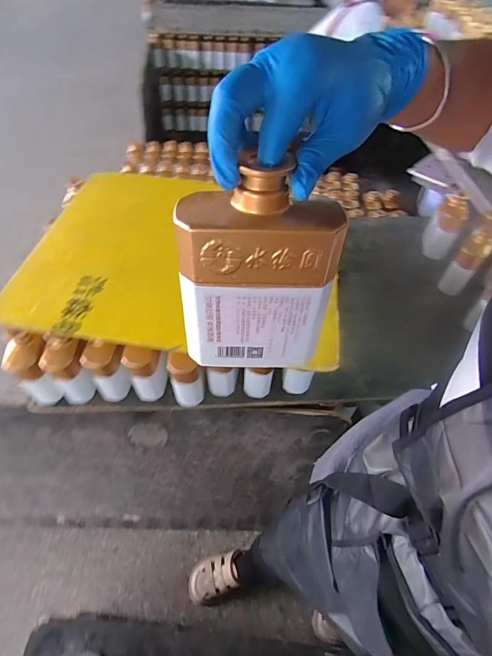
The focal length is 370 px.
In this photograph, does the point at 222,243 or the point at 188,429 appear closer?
the point at 222,243

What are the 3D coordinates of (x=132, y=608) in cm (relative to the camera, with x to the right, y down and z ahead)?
(-31.9, 79.2, 103.5)

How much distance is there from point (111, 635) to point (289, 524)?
1.669 feet

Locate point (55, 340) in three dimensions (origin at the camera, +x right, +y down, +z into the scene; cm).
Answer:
(-32.9, 2.2, 63.6)

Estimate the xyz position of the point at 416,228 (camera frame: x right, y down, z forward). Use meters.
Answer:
(0.533, -0.311, 1.145)

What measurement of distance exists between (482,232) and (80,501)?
1.271 metres

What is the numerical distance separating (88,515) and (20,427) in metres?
0.483

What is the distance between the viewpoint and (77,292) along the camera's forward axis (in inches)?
26.31

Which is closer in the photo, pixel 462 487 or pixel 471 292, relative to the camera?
pixel 462 487

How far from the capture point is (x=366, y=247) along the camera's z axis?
1071mm

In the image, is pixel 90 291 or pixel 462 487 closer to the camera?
pixel 462 487

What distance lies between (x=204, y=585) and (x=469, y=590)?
98.3 centimetres

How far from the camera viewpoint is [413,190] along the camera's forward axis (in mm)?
1729

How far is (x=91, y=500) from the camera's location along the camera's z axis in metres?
1.040

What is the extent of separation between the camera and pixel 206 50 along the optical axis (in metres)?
2.150

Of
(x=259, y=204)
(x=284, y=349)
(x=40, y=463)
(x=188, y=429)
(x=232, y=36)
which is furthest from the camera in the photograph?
(x=232, y=36)

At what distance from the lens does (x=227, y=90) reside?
0.196m

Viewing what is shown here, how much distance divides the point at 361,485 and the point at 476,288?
0.776m

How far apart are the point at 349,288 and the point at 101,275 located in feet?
1.944

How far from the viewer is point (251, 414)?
782 mm

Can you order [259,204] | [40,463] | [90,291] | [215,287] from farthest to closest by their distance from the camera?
1. [40,463]
2. [90,291]
3. [215,287]
4. [259,204]

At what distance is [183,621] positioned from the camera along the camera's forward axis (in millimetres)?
1018

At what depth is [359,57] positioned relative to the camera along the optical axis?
217mm
